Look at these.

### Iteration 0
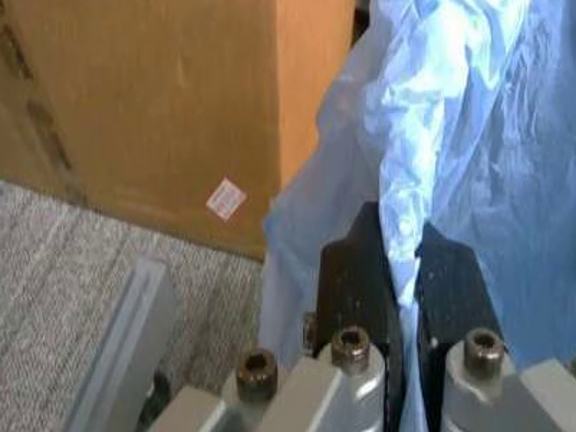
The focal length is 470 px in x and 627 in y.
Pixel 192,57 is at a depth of 41.4 centimeters.
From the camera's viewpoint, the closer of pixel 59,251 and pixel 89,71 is pixel 89,71.
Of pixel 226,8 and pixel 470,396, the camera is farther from pixel 226,8.
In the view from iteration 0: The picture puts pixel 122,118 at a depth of 48.3 centimeters.

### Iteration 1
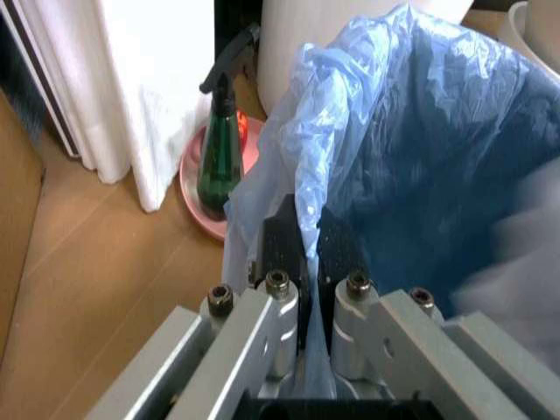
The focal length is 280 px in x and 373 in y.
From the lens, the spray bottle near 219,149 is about 39.4 centimeters away.
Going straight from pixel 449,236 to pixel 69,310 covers 45.6 centimeters.
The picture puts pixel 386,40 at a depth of 14.6 centimeters.
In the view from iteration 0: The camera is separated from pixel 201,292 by 55.2 centimeters.

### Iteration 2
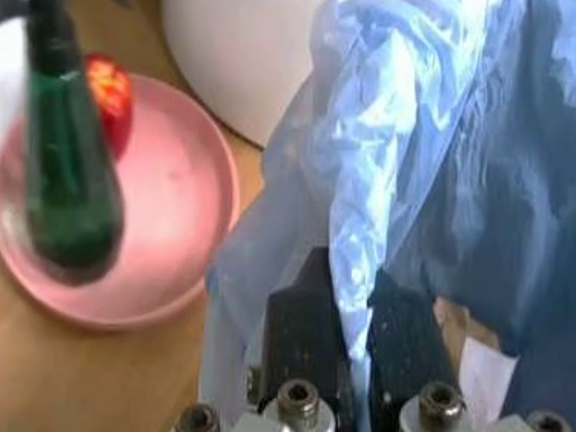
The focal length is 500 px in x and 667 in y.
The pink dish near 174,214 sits 46.8 centimeters from the camera.
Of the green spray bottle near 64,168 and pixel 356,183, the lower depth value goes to pixel 356,183.
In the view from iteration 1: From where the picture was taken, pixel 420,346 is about 6.5 centimeters away.
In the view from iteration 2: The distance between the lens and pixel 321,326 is 10.5 centimeters.
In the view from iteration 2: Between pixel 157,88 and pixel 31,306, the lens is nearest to pixel 31,306.
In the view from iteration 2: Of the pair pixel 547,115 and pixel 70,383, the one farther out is pixel 70,383.
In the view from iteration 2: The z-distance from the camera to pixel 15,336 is 39.5 centimeters.
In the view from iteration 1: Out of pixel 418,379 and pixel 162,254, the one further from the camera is pixel 162,254.
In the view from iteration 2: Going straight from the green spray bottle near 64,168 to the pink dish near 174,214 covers 12.5 centimeters.
